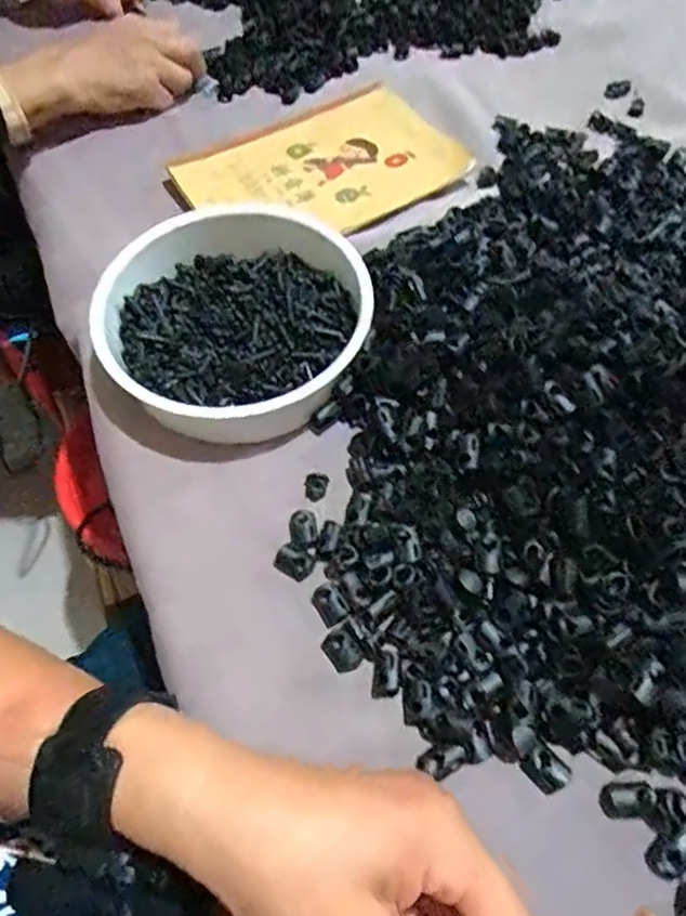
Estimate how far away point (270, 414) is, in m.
0.381
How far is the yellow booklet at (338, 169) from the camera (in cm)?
52.5
